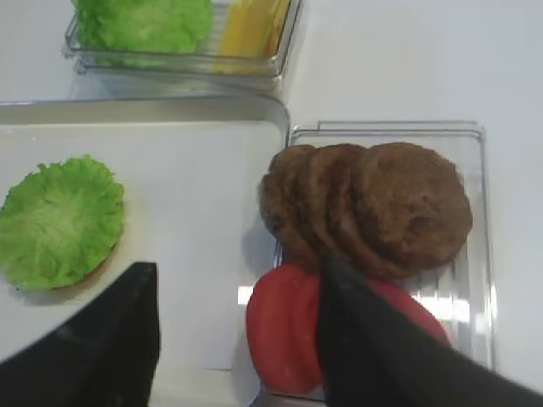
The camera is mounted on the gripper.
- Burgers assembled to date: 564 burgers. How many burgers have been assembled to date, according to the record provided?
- 564 burgers
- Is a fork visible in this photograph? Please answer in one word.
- No
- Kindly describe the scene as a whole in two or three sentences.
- Several trays rest on a white surface and hold what appear to be burger ingredients. A tray on the right contains brown patties and red slices, a container at the top holds green lettuce and a yellow item, and a green leaf lies on top of something brown at the left. Two dark, blurred gripper fingers extend into view from the bottom.
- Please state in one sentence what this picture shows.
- The picture shows burger-style ingredients, including lettuce, brown patties and red slices, arranged in trays on a white surface, with dark gripper fingers in the foreground.
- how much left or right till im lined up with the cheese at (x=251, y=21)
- Approximately 1.4 cm right.
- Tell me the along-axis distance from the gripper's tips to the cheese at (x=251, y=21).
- Around 37.6 cm to go.
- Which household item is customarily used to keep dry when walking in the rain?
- An umbrella
